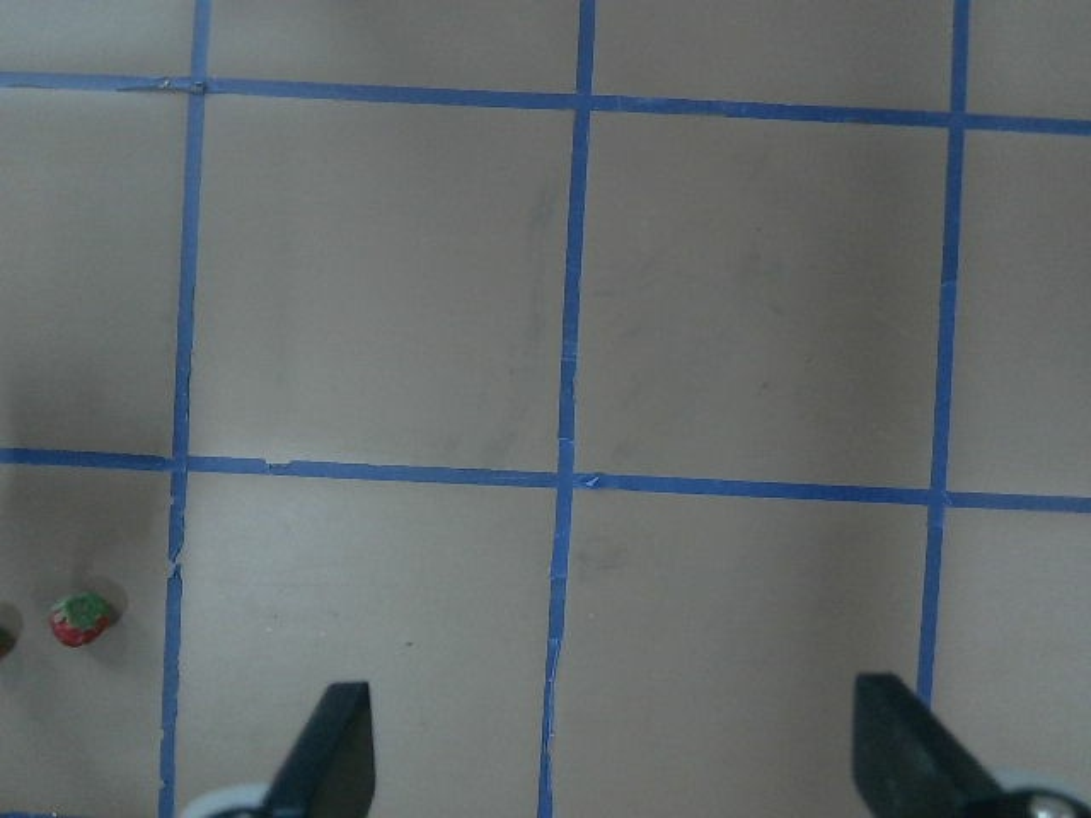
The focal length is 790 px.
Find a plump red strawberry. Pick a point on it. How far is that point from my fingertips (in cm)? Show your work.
Where the fingertips would meet: at (608, 696), depth ≈ 16.0 cm
Plump red strawberry: at (80, 617), depth ≈ 47.8 cm
Ahead = object depth - fingertip depth = 47.8 - 16.0 = 31.8 cm
Right of the fingertips ≈ -29.5 cm
Down from the fingertips ≈ 6.7 cm
Distance = √(ahead² + right² + down²) = √(31.8² + (-29.5)² + 6.7²) = 43.9 cm
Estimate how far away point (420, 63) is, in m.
0.495
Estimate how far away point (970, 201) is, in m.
0.497
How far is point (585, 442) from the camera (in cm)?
50.2
